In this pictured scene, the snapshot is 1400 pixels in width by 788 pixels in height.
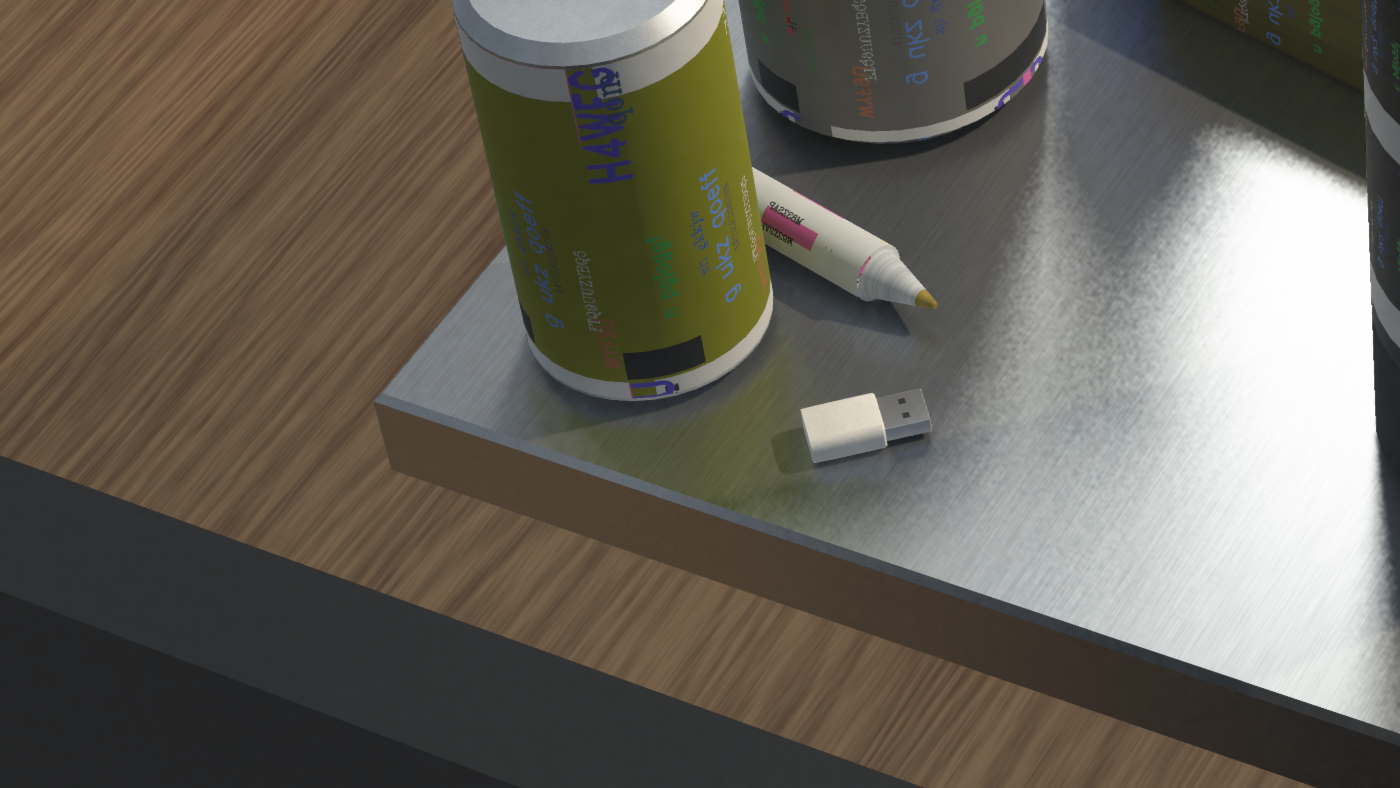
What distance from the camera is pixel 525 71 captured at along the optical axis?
1.031 meters

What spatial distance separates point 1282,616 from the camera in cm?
102.8

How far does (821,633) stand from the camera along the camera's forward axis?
87.93 inches

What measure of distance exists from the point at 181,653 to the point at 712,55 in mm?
527

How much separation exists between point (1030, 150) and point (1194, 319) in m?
0.082

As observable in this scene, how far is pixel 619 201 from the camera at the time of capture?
105.7 cm

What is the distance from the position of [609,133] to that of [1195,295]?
0.171m

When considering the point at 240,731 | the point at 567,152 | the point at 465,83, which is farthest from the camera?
the point at 465,83

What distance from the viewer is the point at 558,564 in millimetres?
2294

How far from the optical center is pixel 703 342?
1096mm

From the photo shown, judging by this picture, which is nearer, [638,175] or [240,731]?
[240,731]

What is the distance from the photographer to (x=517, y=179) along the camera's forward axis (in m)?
1.064

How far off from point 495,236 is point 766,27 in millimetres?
1343

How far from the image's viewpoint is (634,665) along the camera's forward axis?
2.235 m

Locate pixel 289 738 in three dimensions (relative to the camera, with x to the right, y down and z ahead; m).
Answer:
(-0.052, 0.043, 0.536)

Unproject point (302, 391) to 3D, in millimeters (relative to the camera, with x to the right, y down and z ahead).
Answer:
(-225, -1, 2418)

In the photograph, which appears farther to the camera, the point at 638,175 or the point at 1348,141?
the point at 1348,141

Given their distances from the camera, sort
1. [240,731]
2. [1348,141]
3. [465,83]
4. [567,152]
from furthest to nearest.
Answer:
1. [465,83]
2. [1348,141]
3. [567,152]
4. [240,731]

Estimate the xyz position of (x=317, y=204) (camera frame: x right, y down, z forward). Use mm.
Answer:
(-227, -112, 2531)

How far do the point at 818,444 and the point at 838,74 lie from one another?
12.0 centimetres

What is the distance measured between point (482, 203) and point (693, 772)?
2.010 m

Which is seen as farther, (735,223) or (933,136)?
(933,136)

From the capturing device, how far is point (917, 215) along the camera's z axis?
114.7 centimetres
